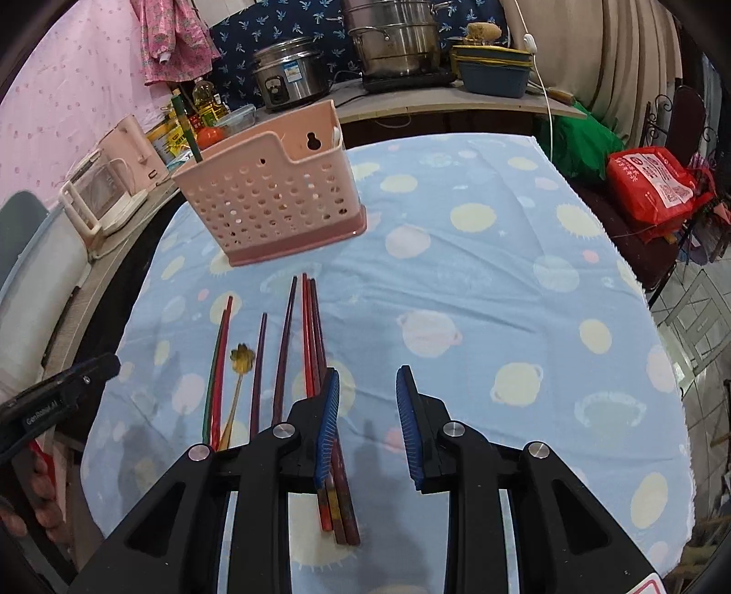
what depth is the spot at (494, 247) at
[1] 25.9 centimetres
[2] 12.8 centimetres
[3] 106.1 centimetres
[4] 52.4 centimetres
1
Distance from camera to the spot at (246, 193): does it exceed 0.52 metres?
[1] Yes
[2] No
2
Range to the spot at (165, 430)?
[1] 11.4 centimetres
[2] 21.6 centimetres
2
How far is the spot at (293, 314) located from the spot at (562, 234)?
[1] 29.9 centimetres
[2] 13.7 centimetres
1
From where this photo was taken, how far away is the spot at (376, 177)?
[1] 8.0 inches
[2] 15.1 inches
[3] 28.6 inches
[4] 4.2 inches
2
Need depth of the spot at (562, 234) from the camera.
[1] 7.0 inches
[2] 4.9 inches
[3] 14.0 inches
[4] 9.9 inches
4
